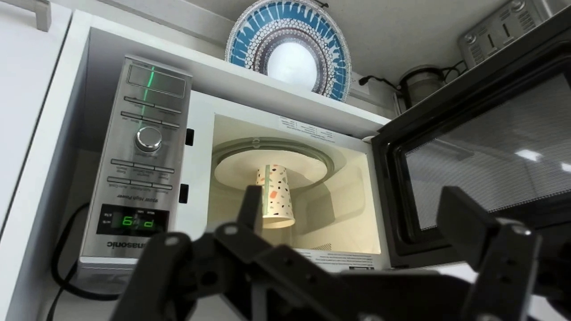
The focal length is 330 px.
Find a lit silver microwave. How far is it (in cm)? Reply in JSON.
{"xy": [147, 165], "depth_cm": 38.2}
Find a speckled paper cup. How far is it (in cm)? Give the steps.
Pixel: (281, 192)
Opposite edges: (269, 164), (279, 228)
Apparent span = √((279 - 269)² + (228 - 164)²) = 65 px
Physical span ≈ 12.9 cm
Distance = focal length · physical span / apparent span = 330 · 12.9 / 65 = 65.5 cm
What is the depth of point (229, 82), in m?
0.505
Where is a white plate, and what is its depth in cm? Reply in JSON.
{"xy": [232, 166], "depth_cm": 65.0}
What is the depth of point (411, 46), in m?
1.150
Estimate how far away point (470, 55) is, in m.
1.061
